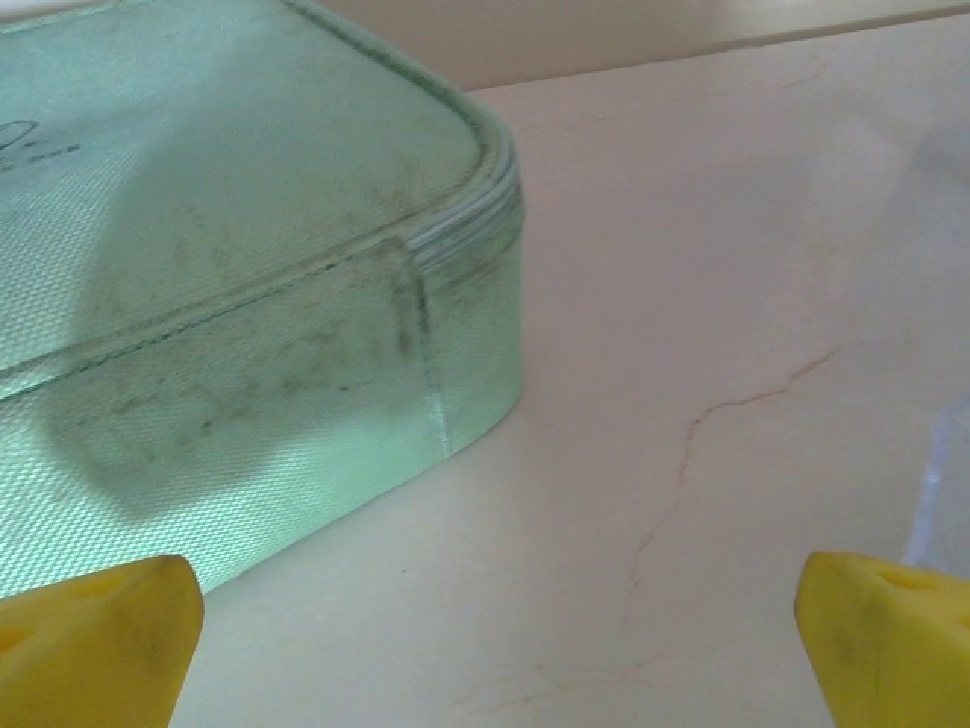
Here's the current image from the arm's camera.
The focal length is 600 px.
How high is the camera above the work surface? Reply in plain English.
It's 16.3cm up.
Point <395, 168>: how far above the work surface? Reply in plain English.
It's 9.2cm up.
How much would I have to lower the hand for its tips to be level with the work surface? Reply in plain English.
I'd estimate 7.1cm.
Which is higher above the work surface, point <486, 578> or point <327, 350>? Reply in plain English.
It's point <327, 350>.
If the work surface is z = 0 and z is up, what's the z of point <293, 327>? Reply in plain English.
It's 7.7cm up.
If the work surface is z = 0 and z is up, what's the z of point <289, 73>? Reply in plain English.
Its height is 9.0cm.
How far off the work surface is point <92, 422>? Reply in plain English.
It's 7.6cm up.
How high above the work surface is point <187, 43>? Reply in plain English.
Its height is 8.9cm.
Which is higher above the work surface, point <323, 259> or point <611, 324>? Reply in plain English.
Point <323, 259> is higher.
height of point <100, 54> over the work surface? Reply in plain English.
Its height is 8.7cm.
